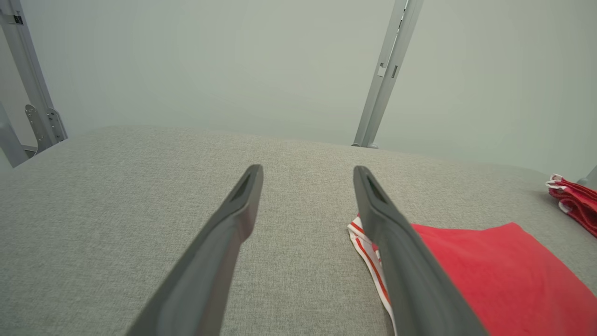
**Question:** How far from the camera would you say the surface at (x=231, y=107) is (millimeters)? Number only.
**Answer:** 704

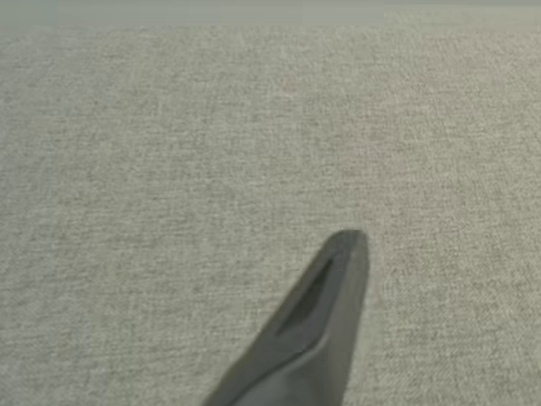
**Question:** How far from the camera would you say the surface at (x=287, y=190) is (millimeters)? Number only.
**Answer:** 205

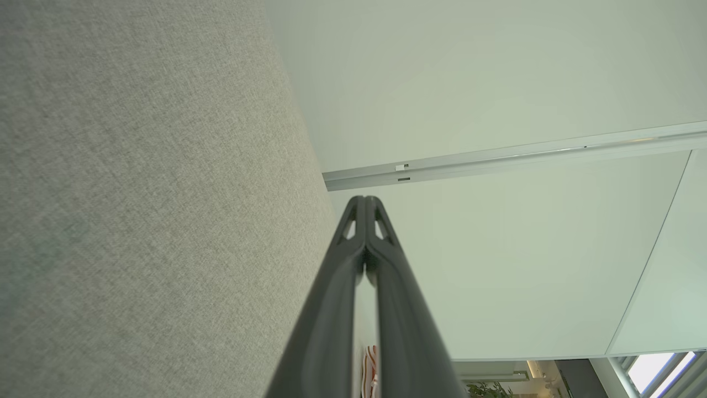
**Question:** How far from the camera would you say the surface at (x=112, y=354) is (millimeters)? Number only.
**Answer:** 122

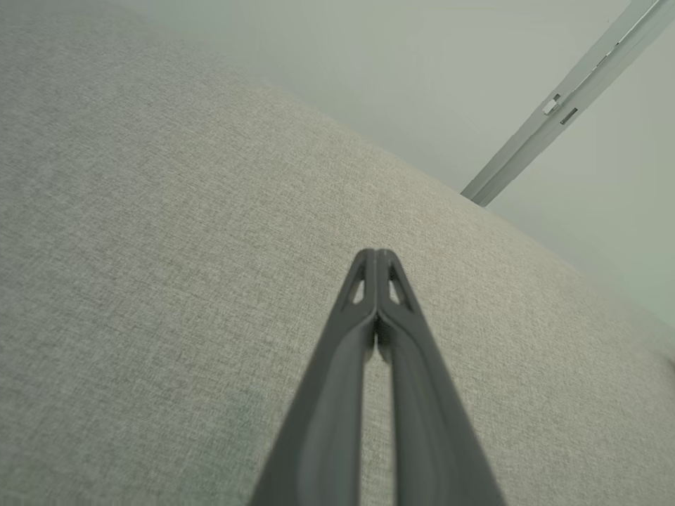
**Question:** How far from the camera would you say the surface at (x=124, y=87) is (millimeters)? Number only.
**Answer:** 252

